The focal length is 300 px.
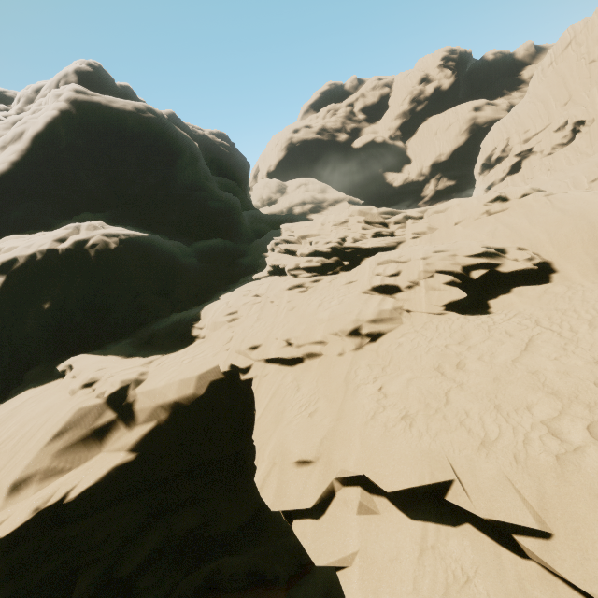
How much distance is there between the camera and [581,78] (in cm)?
4934

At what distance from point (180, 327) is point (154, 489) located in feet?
24.8

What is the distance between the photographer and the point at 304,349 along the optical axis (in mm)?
10133

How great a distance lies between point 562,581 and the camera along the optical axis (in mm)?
3215

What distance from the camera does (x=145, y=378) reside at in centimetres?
1197

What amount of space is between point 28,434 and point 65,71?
44.5m

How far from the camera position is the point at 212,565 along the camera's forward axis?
12789 millimetres

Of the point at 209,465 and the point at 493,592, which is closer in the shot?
the point at 493,592

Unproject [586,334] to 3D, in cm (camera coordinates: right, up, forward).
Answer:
(621, -78, 646)

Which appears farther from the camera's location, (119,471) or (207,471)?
(207,471)

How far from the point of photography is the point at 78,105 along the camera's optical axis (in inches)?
1105

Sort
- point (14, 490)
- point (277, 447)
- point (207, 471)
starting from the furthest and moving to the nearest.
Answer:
point (207, 471) > point (14, 490) > point (277, 447)

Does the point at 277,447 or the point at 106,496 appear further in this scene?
the point at 106,496

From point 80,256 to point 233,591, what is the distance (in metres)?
17.8

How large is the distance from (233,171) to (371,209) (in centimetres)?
4078

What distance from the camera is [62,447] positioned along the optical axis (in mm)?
9508

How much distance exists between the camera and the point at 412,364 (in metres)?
7.52

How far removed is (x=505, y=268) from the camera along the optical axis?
10.3 metres

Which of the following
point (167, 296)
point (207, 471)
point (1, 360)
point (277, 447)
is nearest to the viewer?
point (277, 447)

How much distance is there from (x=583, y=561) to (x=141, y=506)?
1202cm

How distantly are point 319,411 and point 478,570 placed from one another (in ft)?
13.2

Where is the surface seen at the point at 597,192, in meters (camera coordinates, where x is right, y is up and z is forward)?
(11.29, 4.01, 11.31)

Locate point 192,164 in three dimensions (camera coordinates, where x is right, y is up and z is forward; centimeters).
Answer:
(-1287, 1613, 3597)
